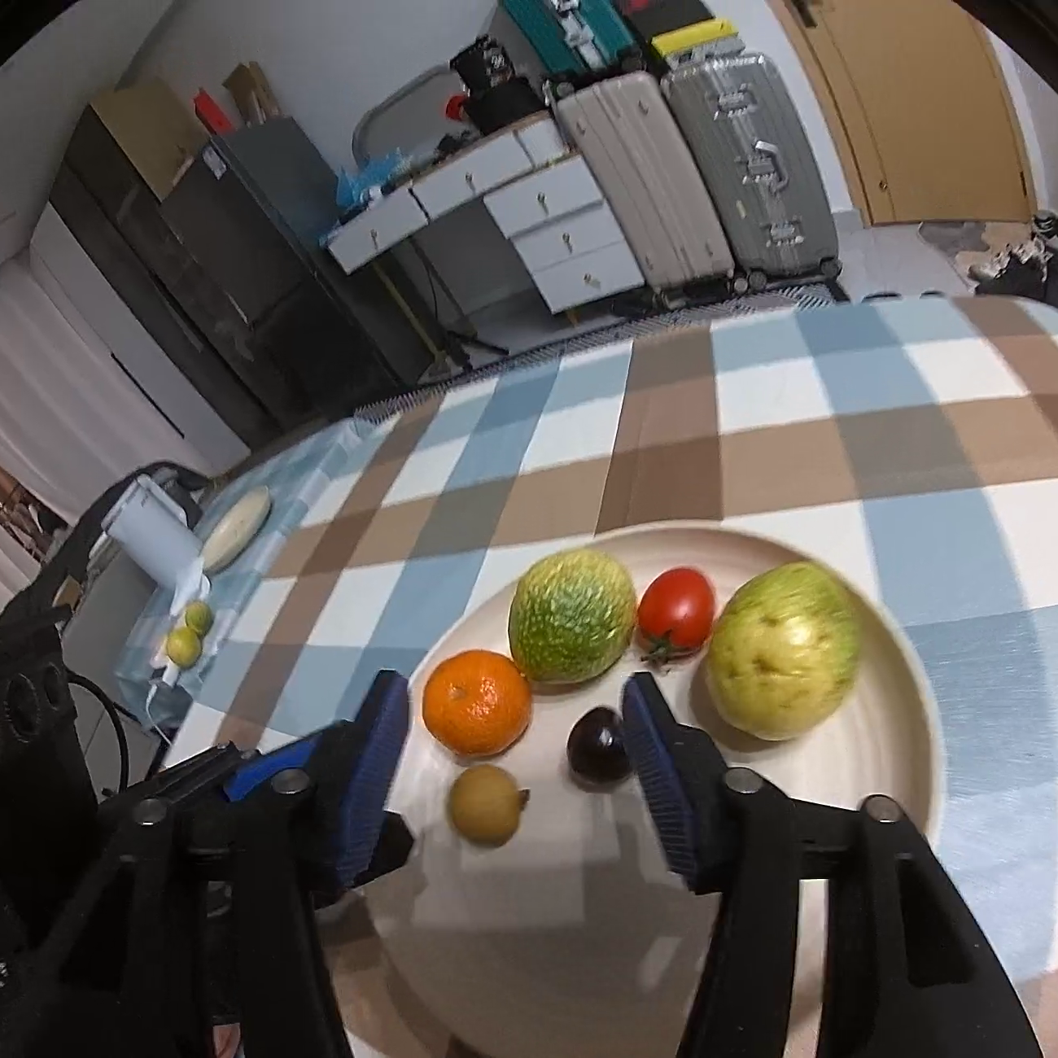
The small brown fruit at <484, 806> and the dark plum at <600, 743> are 4.4 centimeters apart.
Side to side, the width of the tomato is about 2.9 centimeters.
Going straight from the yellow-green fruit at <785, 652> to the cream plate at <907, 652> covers 4.3 centimeters.
